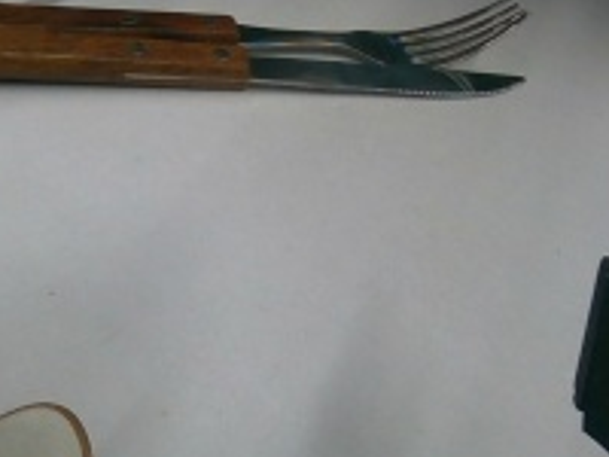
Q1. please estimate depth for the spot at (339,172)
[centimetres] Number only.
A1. 20.5

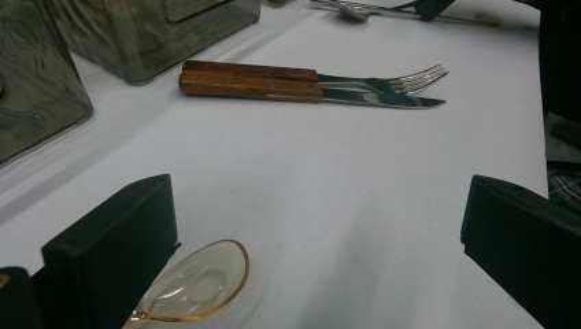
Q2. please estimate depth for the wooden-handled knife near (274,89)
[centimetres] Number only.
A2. 20.7

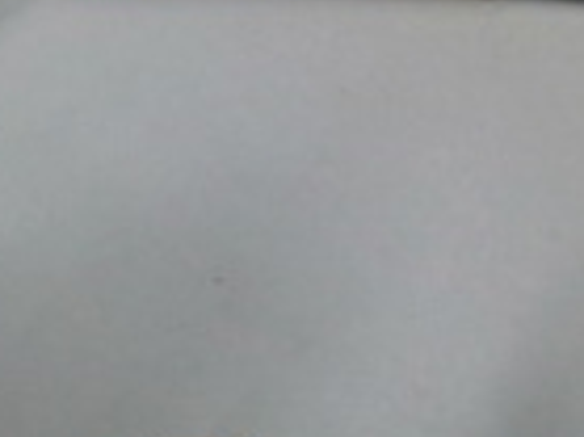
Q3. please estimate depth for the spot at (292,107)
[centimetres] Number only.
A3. 18.2

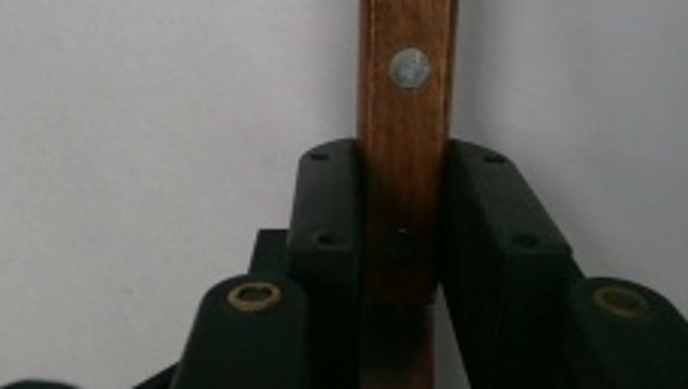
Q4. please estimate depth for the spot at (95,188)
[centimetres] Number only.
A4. 12.1

